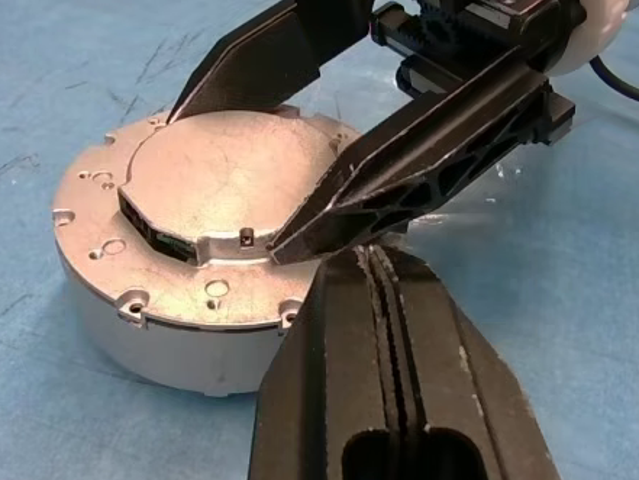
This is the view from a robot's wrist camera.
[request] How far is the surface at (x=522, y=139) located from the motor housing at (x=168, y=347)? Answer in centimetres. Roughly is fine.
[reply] Around 10 centimetres, point to point.
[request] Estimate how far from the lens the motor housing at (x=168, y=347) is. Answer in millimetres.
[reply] The motor housing at (x=168, y=347) sits about 130 millimetres away.
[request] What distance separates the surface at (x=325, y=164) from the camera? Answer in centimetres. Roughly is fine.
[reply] Depth: 15 centimetres.
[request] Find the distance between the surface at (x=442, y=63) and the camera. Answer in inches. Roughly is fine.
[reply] The depth is 6 inches.
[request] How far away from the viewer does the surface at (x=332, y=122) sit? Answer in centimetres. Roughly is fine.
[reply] I'd say 17 centimetres.
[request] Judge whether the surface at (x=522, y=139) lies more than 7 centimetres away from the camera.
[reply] yep
